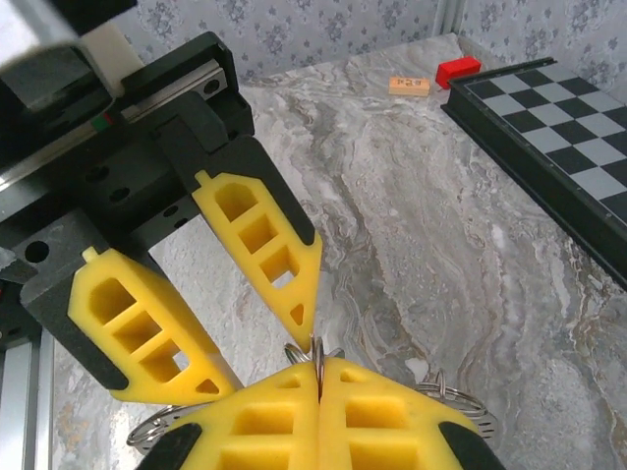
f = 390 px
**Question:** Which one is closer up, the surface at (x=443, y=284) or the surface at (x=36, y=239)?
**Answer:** The nearer one is the surface at (x=36, y=239).

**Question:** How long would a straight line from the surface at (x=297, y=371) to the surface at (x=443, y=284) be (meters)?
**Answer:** approx 0.319 meters

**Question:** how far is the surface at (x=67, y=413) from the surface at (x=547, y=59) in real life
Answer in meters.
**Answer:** Best guess: 0.733 meters.

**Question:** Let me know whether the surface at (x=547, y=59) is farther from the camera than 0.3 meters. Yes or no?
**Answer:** yes

